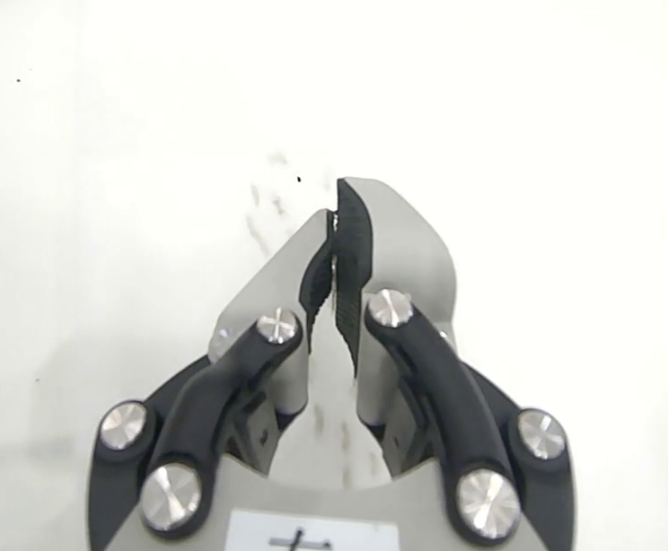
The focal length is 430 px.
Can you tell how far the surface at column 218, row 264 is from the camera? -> Depth: 6 in.
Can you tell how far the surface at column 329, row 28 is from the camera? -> Depth: 7 in.
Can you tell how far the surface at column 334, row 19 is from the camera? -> Depth: 7 in.
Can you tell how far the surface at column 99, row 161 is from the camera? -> Depth: 6 in.
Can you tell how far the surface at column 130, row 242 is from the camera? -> Depth: 6 in.
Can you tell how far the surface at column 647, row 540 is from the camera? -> Depth: 6 in.
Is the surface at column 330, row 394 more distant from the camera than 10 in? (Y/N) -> N
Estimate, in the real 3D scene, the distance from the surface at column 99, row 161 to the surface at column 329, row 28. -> roughly 5 in
